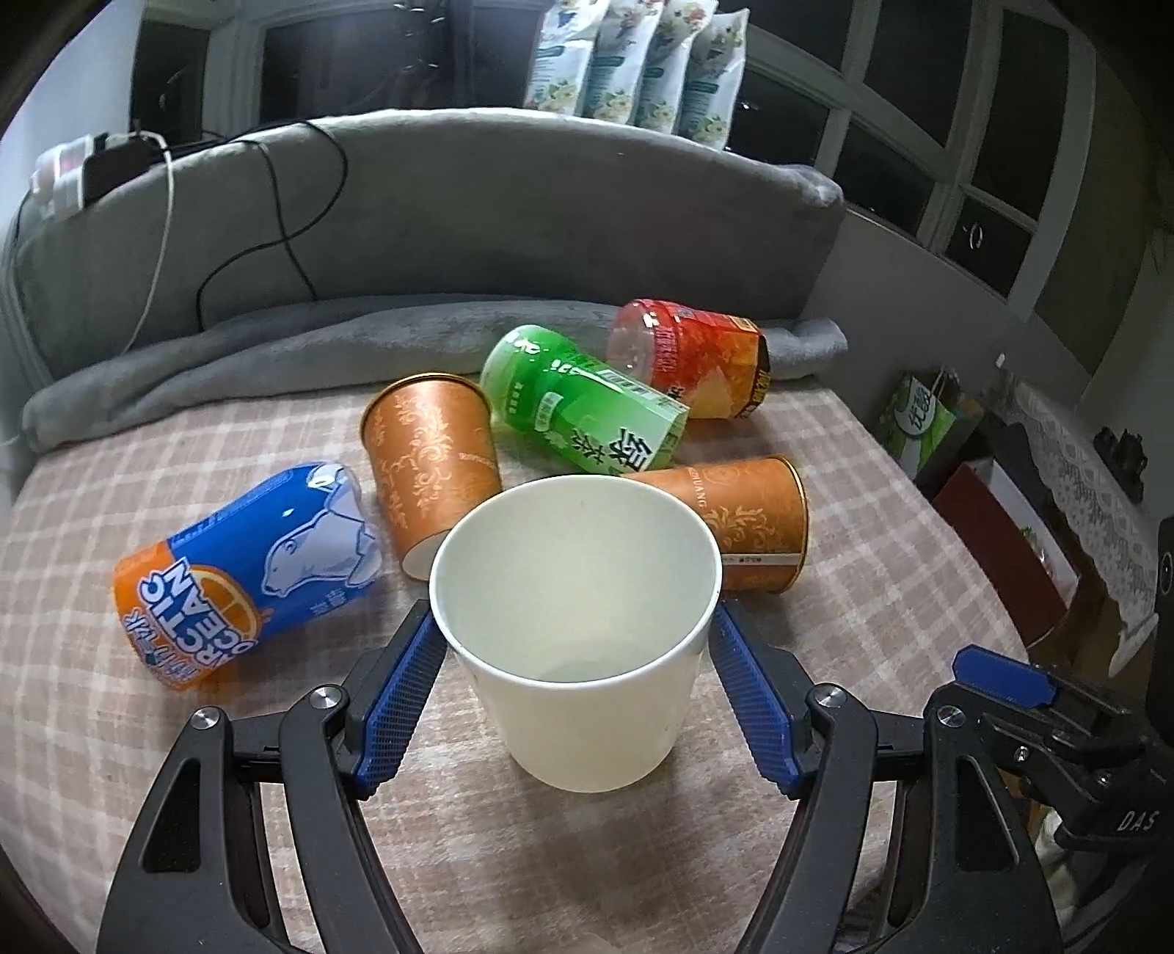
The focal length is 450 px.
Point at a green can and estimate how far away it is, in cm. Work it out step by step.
Location: (601, 419)
Endpoints: (555, 450), (604, 363)
Size in pixels = √((604 − 555)² + (450 − 363)²) = 100 px
True size ≈ 5.7 cm
Distance = focal length × true size ÷ size in pixels = 450 × 5.7 ÷ 100 = 25.6 cm
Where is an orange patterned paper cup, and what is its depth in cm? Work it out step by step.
Location: (425, 428)
Endpoints: (377, 489), (495, 455)
Size in pixels = √((495 − 377)² + (489 − 455)²) = 123 px
True size ≈ 5.7 cm
Distance = focal length × true size ÷ size in pixels = 450 × 5.7 ÷ 123 = 20.9 cm
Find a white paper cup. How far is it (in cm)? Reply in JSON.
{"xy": [572, 594], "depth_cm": 15.4}
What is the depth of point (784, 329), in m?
0.39
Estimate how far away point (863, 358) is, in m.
0.51
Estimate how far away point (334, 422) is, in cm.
27.3
